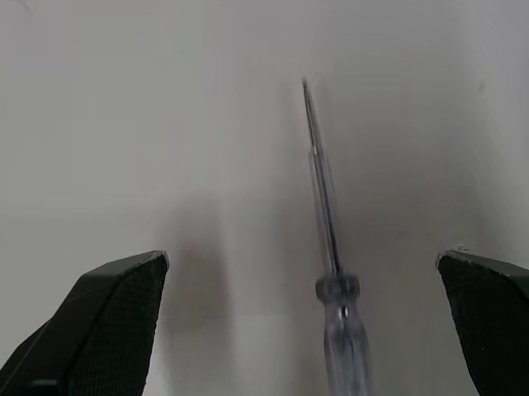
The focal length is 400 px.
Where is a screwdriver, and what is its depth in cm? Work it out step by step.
Pixel: (336, 287)
Endpoints: (316, 282), (356, 277)
Size in pixels = √((356 − 316)² + (282 − 277)²) = 40 px
True size ≈ 1.2 cm
Distance = focal length × true size / size in pixels = 400 × 1.2 / 40 = 12.0 cm
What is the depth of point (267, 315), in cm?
11.4
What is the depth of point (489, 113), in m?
0.134
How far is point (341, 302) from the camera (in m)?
0.115
